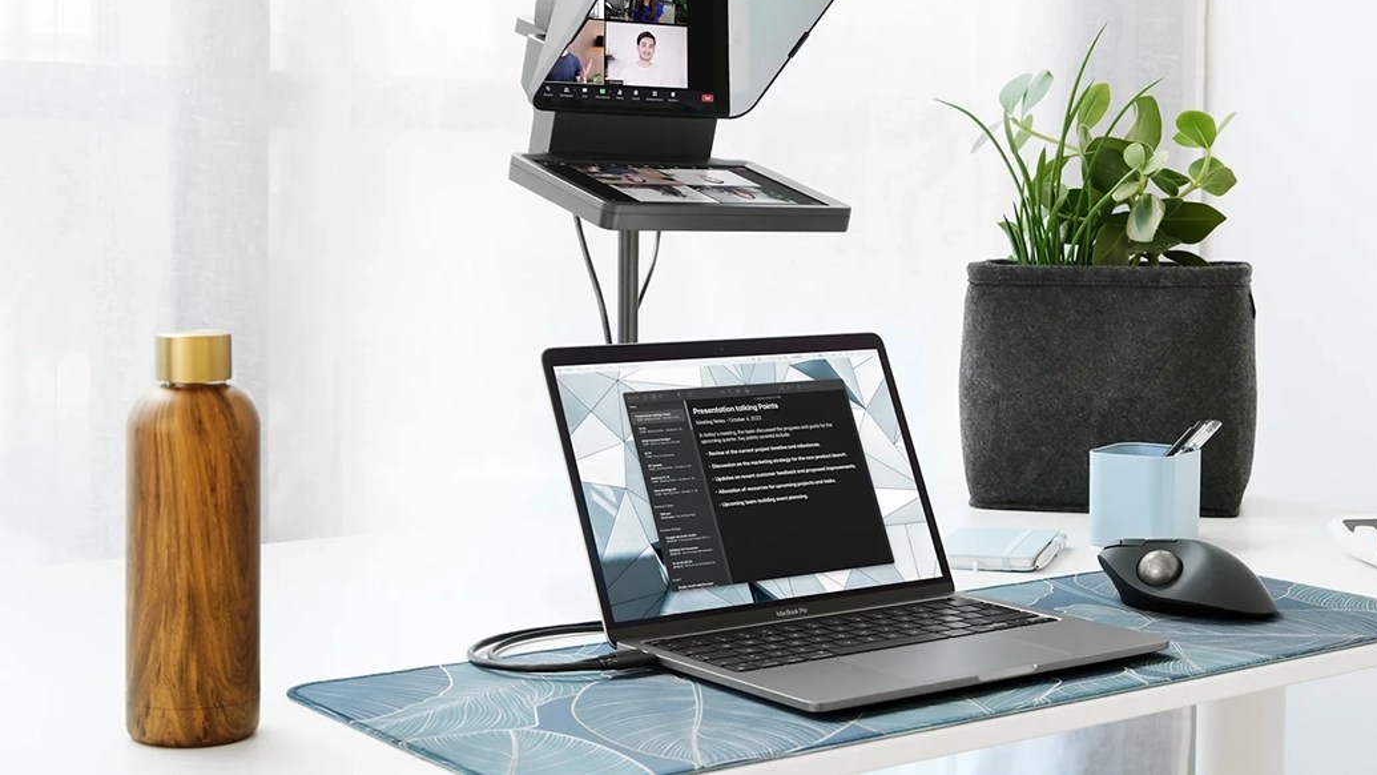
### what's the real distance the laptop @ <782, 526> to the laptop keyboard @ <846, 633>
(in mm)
I'd say 96 mm.

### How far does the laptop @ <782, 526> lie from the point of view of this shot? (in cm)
That's 152.6 cm.

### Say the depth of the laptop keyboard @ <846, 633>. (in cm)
145.8 cm, roughly.

